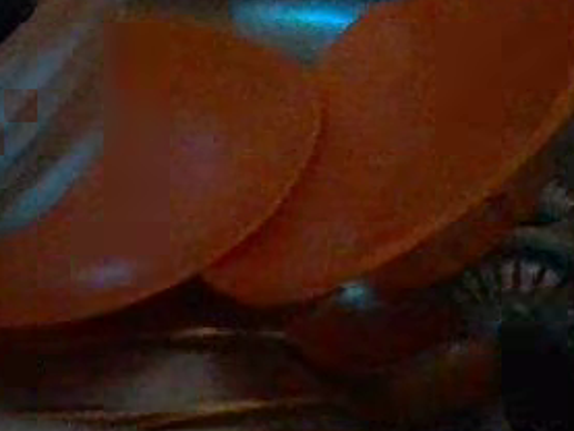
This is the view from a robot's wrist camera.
Q1. Estimate the camera's range to the spot at pixel <347, 17>.
A1. 43.0 cm, roughly.

Q2. Please tell me the depth of the spot at pixel <30, 150> as seen from the camera.
A2. Close to 19.5 cm.

Q3. I need the actual distance from the spot at pixel <572, 338> to the spot at pixel <313, 144>, not the on-screen one.
A3. My estimate is 29.5 cm.

Q4. Looking at this photo, what's the depth of the spot at pixel <508, 330>?
A4. Roughly 10.2 cm from the viewpoint.

Q5. How much distance separates the camera from the spot at pixel <303, 208>?
A5. I'd estimate 35.9 cm.

Q6. Tell me the distance between the camera and the spot at pixel <572, 338>.
A6. It's 9.1 cm away.

Q7. Tell me the distance from the viewpoint to the spot at pixel <7, 173>.
A7. Approximately 19.0 cm.

Q8. Tell me the distance from the viewpoint to the spot at pixel <313, 144>.
A8. Roughly 38.2 cm.

